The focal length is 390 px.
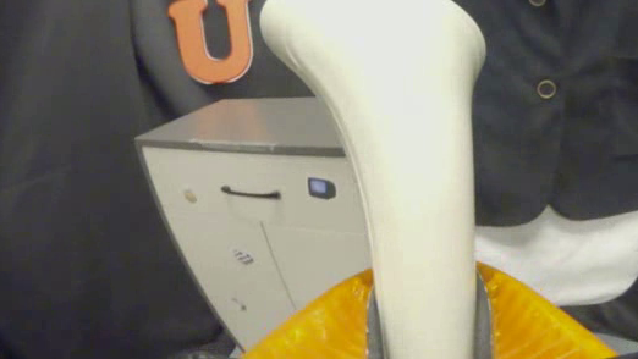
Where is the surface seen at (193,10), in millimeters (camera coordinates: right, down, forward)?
(-415, -546, 1049)

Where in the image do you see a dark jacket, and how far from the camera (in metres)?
(606, 56), 0.340 metres

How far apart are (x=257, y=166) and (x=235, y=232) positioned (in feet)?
0.572

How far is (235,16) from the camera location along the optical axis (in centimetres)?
101.8

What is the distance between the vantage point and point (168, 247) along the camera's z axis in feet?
4.281

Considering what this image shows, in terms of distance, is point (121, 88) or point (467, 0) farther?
point (121, 88)

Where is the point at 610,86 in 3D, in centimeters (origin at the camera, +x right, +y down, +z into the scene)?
(33.2, -11.5, 35.0)

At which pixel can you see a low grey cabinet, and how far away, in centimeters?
(240, 216), 68.1 centimeters

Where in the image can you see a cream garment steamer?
(397, 155)

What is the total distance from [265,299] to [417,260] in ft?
2.397

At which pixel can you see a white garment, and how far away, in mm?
[571,258], 449 mm

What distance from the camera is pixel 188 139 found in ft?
2.153

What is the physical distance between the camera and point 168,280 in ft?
4.245

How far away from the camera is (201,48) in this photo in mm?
1100

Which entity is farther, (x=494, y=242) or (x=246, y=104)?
(x=246, y=104)

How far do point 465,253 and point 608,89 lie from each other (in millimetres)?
396

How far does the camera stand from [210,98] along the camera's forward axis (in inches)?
46.28

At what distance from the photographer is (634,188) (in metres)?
0.384

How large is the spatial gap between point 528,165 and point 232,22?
929mm

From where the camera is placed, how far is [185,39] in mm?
1105

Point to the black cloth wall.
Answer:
[7,130]

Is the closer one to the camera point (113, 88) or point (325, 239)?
point (325, 239)
